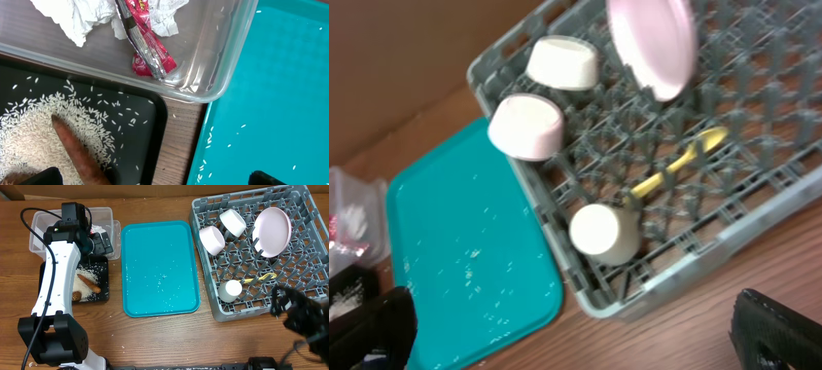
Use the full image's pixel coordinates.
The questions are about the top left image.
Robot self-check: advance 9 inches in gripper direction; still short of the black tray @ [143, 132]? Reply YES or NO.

NO

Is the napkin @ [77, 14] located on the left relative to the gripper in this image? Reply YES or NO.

YES

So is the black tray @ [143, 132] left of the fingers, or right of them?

left

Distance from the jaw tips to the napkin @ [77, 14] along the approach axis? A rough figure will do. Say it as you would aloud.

six inches

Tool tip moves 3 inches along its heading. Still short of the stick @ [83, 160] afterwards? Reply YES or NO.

YES

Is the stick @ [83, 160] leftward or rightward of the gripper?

left

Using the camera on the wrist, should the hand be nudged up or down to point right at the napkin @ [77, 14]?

up

